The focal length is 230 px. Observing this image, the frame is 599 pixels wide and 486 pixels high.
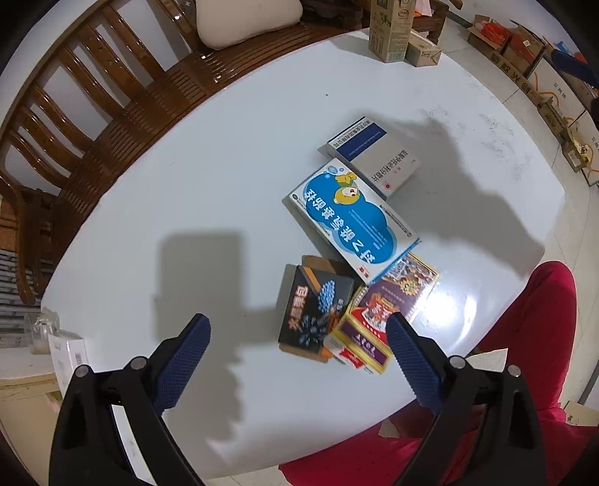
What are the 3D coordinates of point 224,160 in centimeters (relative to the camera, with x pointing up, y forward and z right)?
(11.1, 25.5, -8.9)

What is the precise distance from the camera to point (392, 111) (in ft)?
0.770

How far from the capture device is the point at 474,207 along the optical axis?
0.669 ft

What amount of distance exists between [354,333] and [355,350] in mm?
13

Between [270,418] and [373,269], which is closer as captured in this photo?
[373,269]

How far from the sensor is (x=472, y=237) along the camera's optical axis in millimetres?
200

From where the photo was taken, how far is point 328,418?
7.72 inches

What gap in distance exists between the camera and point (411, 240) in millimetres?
172

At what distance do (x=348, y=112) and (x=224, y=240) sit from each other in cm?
21.5

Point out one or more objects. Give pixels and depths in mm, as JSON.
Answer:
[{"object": "table", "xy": [225, 157], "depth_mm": 255}]

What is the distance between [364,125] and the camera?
0.215 metres

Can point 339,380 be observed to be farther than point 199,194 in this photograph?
No

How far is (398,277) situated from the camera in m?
0.187

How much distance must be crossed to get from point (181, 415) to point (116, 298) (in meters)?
0.186

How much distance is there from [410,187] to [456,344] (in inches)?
7.05

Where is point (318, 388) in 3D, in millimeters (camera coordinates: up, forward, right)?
(-139, 203, 21)

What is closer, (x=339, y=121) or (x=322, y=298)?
(x=322, y=298)

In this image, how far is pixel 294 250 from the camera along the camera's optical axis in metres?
0.226
